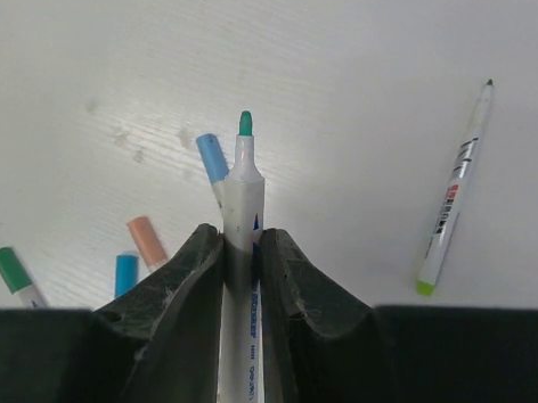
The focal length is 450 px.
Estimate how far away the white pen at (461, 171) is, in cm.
26.8
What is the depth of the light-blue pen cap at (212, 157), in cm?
28.1
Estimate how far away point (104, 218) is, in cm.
28.7
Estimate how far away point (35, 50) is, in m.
0.297
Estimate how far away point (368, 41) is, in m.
0.275
